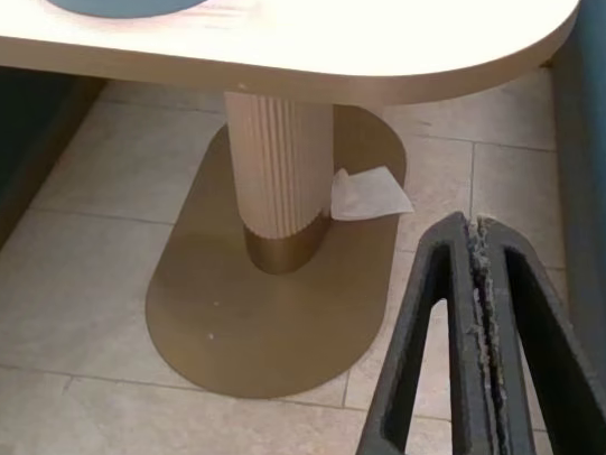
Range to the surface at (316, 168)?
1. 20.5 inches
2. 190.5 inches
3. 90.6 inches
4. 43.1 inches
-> 4
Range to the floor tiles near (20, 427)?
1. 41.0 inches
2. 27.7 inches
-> 1
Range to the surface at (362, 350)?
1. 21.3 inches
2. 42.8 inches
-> 2
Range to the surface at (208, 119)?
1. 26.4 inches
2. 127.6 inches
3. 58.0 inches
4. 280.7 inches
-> 3
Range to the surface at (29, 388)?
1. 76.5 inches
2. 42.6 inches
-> 2
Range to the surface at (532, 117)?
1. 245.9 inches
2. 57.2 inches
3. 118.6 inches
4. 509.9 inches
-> 2
